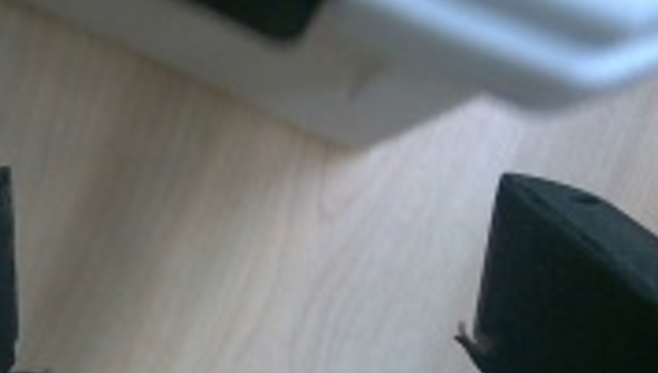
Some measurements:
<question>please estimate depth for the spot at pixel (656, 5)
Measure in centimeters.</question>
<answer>I'd say 13.1 cm.</answer>
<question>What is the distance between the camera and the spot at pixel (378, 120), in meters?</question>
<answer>Around 0.227 m.</answer>
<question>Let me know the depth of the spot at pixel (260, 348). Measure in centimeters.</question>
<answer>That's 24.7 cm.</answer>
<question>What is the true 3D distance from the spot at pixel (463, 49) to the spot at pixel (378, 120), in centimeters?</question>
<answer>It's about 9.2 cm.</answer>
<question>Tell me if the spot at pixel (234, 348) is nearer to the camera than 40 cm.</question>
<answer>Yes.</answer>
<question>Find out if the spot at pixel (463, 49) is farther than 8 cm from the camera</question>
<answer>Yes.</answer>
